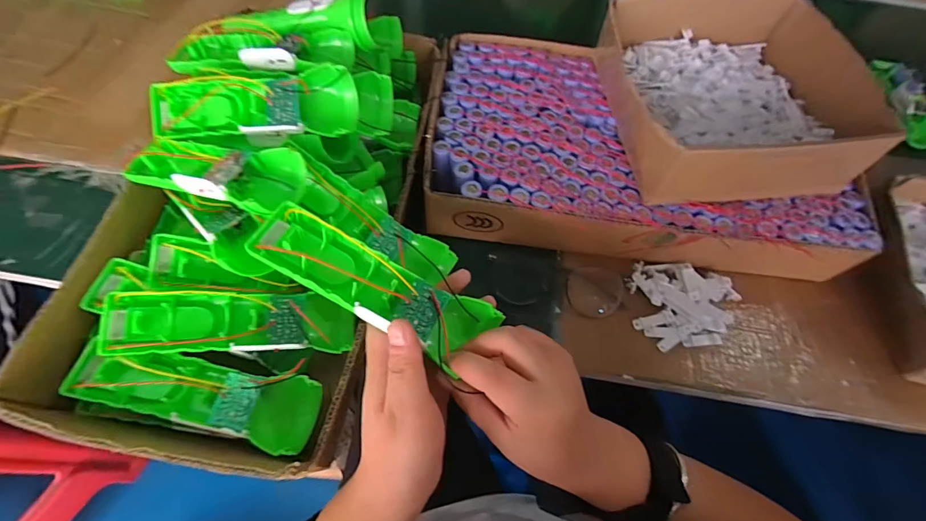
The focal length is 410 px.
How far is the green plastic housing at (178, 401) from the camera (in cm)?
29.2
